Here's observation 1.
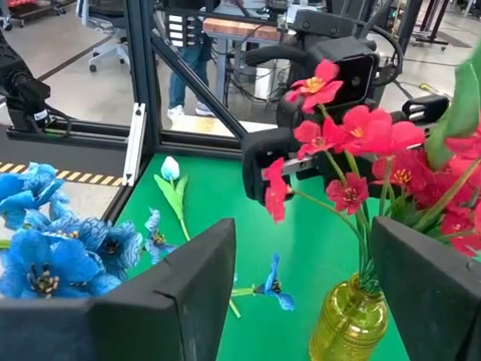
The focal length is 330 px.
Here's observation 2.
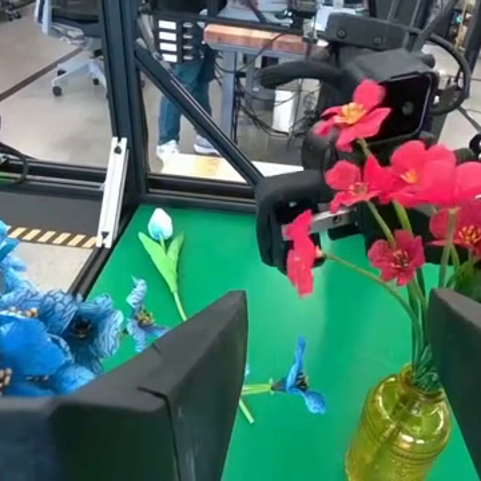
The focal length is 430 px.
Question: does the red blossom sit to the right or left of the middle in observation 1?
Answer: right

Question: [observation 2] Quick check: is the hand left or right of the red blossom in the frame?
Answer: left

